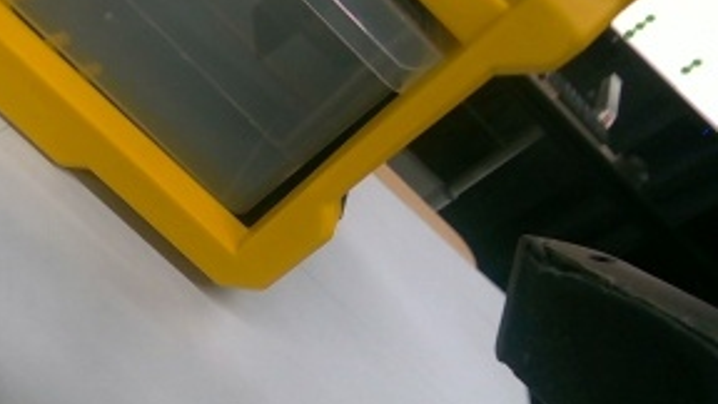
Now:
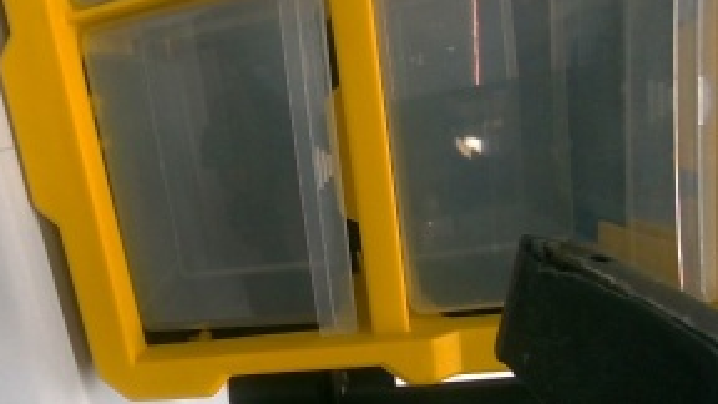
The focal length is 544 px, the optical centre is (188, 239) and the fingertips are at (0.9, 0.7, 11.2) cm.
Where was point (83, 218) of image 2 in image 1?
[105, 150]
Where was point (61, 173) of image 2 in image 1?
[55, 120]
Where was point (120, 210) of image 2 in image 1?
[144, 124]
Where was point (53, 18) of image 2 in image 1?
out of view
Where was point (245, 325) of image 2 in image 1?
[329, 143]
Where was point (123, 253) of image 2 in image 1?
[172, 161]
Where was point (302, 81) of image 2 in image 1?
out of view
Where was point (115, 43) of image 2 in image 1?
out of view
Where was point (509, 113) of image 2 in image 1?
out of view
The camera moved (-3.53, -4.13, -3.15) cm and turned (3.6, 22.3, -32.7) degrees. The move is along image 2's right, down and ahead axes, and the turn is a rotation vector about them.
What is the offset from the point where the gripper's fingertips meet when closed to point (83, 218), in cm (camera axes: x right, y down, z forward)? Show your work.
Match in image 1: (105, 150)
Lens distortion: small
Without the rotation = (105, 150) rotated by (-3.6, -22.3, 32.7) degrees = (-59, 77)
Shift in x = -59 - 83 = -142 px
Pixels from centre = -59 - 188 = -247 px
Depth = (focal length * move right - pixels from centre * move ahead) / shift = (544 * (-3.53) - (-247) * (-3.15)) / (-142) = (-1920.32 - 778.05) / (-142) = -2698.37 / (-142) = 19.0 cm
Right of the camera = (x - centre x) * depth / focal length = (83 - 188) * 19.0 / 544 = -3.7 cm
Down from the camera = (y - centre y) * depth / focal length = (218 - 239) * 19.0 / 544 = -0.7 cm
From the fingertips = (right, down, depth) - fingertips = (-3.7, -0.7, 19.0) - (0.9, 0.7, 11.2) = (-4.6, -1.4, 7.8) cm
Between the fingers? no
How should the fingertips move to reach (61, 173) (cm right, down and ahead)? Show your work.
Match in image 1: (55, 120)
Lens distortion: small
Without the rotation = (55, 120) rotated by (-3.6, -22.3, 32.7) degrees = (-92, 13)
Shift in y = 13 - 173 = -160 px
Pixels from centre = 13 - 239 = -226 px
Depth = (focal length * move down - pixels from centre * move ahead) / shift = (544 * (-4.13) - (-226) * (-3.15)) / (-160) = (-2246.72 - 711.9) / (-160) = -2958.62 / (-160) = 18.5 cm
Right of the camera = (x - centre x) * depth / focal length = (61 - 188) * 18.5 / 544 = -4.3 cm
Down from the camera = (y - centre y) * depth / focal length = (173 - 239) * 18.5 / 544 = -2.2 cm
From the fingertips = (right, down, depth) - fingertips = (-4.3, -2.2, 18.5) - (0.9, 0.7, 11.2) = (-5.2, -2.9, 7.3) cm
Between the fingers? no
